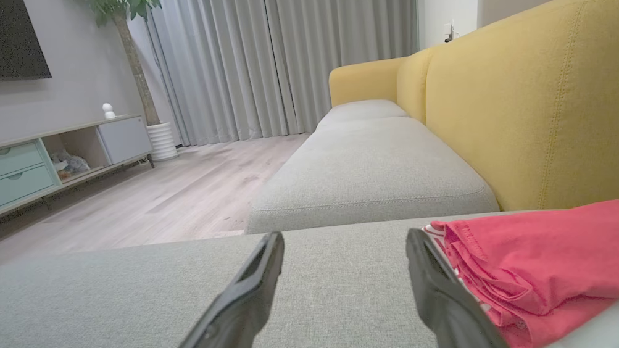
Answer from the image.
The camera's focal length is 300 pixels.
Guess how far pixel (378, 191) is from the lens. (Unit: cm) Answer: 63.2cm
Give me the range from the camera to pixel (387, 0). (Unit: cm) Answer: 329.8cm
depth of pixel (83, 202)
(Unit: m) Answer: 2.246m
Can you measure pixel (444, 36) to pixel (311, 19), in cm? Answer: 168.0cm
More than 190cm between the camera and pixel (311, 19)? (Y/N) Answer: Y
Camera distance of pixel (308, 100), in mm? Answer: 3698mm
